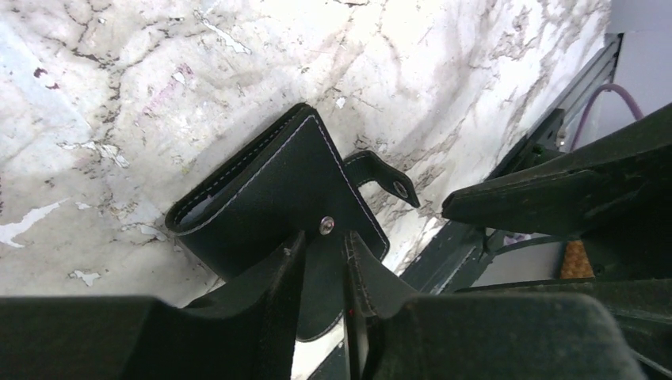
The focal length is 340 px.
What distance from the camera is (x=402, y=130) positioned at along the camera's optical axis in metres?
0.213

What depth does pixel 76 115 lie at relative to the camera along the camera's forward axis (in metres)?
0.100

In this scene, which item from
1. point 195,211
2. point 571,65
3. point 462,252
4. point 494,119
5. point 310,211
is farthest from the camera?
point 571,65

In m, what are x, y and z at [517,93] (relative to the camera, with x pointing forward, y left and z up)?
(0.321, -0.168, 0.095)

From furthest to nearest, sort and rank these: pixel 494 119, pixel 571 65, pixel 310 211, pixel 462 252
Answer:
1. pixel 571 65
2. pixel 462 252
3. pixel 494 119
4. pixel 310 211

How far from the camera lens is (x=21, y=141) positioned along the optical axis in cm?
9.3

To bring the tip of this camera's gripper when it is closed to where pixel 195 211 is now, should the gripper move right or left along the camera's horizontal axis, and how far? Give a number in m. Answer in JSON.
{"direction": "left", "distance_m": 0.046}

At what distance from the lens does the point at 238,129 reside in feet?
0.449

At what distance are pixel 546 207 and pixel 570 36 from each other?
0.331 m

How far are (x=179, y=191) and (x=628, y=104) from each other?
68.2cm

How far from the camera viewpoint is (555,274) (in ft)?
2.172

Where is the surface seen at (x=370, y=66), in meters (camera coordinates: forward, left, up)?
(0.177, -0.016, 0.066)

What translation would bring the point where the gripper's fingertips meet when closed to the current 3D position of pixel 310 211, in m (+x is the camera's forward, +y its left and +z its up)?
(0.002, 0.006, 0.011)

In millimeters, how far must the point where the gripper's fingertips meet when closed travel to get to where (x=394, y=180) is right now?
54

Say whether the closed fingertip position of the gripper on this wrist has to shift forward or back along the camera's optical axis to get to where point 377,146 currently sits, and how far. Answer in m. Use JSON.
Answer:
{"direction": "forward", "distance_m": 0.051}

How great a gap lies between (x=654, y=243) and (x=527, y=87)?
0.234 m

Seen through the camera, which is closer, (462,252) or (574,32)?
(462,252)

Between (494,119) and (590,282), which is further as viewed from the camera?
(494,119)

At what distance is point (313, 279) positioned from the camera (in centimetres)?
16.6

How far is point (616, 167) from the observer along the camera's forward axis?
13.2 centimetres

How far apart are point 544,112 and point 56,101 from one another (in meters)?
0.436

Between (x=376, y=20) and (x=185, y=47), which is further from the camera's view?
(x=376, y=20)

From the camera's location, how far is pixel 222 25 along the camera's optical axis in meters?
0.121

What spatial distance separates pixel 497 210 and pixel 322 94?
0.096m

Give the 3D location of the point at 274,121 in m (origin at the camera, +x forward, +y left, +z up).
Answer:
(0.147, 0.028, 0.031)

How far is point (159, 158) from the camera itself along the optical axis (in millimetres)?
119

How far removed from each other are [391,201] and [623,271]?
12.3 cm
